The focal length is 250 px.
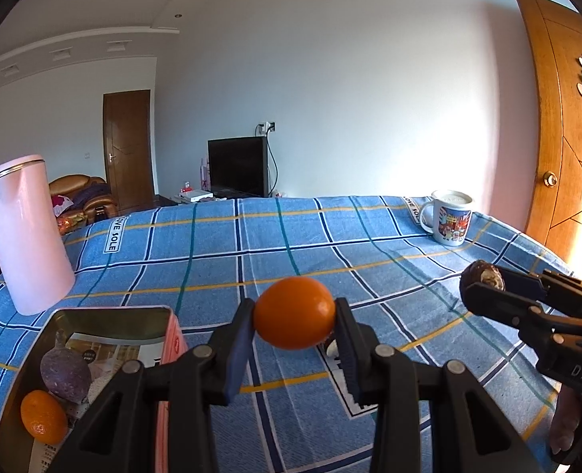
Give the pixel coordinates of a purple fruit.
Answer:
(66,377)

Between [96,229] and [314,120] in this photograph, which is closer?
[96,229]

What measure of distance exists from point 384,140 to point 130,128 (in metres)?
4.047

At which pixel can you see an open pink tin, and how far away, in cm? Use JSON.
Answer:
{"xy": [101, 317], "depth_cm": 17.2}

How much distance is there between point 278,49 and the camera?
1409 mm

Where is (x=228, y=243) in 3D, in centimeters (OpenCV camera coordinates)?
(-10.1, 1.2, 38.6)

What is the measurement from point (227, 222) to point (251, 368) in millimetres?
279

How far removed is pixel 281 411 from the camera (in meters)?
0.144

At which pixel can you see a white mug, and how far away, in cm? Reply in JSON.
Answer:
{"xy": [450, 217], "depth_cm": 39.9}

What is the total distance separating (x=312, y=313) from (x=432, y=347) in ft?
0.586

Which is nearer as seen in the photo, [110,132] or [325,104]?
[325,104]

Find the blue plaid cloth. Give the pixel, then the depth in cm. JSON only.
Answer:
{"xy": [300, 241], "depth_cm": 40.8}

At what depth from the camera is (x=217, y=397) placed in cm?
6.1

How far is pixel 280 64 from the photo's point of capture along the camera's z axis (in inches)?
57.05

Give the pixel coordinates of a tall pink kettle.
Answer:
[29,233]

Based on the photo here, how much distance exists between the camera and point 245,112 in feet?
6.003

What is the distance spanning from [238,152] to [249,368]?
5.813ft

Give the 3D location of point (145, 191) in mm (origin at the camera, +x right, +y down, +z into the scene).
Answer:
(-2604, -812, 3778)

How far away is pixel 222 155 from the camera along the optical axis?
1.894m

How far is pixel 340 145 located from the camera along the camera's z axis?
4.465 feet

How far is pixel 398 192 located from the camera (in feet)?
3.952

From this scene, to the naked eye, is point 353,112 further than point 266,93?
No
